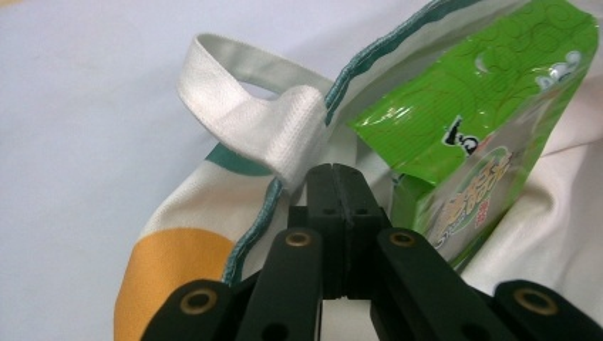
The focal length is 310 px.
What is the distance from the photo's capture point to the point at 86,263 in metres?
0.183

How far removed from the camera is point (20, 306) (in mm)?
172

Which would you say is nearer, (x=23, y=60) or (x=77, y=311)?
(x=77, y=311)

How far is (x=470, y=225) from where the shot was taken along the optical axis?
0.547 feet

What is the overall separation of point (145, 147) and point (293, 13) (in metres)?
0.162

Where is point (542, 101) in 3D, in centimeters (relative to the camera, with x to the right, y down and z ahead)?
(8.7, -2.5, 11.0)

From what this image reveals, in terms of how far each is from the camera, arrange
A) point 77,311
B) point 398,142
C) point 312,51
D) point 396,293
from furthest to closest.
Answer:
point 312,51 → point 77,311 → point 398,142 → point 396,293

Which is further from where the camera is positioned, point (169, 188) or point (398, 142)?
point (169, 188)

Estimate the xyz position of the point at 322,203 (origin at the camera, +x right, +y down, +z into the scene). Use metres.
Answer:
(0.006, 0.009, 0.085)

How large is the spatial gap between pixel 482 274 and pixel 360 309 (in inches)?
2.99

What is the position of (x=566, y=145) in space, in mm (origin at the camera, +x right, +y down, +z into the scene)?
(184, -17, 211)

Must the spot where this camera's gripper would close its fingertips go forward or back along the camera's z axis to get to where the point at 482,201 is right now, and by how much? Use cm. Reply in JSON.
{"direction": "forward", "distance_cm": 4.1}

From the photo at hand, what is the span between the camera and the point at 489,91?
0.095 m

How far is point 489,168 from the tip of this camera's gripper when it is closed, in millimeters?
66

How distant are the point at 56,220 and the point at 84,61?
4.61 inches

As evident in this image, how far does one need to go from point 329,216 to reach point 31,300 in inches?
7.71

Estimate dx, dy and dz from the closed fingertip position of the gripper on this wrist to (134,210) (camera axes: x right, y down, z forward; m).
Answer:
(-0.116, 0.020, 0.083)

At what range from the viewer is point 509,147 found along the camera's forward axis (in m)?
0.118

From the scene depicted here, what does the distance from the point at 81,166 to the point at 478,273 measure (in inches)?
10.10

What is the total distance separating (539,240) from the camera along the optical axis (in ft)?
0.588

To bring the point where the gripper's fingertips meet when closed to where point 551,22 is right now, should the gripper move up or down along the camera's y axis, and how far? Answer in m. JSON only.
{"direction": "up", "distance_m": 0.067}

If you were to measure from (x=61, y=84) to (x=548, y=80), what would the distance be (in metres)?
0.284

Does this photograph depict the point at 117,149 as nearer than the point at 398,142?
No

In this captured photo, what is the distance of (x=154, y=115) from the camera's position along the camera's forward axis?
217 mm

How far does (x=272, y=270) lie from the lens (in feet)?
0.204

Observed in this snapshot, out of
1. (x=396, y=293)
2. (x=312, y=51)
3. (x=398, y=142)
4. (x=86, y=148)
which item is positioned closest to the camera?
(x=396, y=293)

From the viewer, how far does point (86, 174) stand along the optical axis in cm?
19.9
